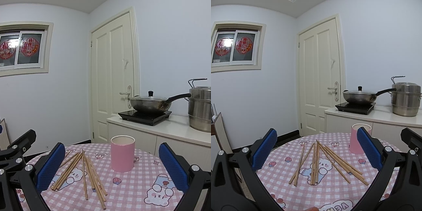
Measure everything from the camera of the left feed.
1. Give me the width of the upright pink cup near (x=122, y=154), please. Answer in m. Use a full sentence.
The span of the upright pink cup near (x=122, y=154) from edge to edge is 0.077 m.
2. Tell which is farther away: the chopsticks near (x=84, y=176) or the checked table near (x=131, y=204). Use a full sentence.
Between the chopsticks near (x=84, y=176) and the checked table near (x=131, y=204), the object deeper in the scene is the chopsticks.
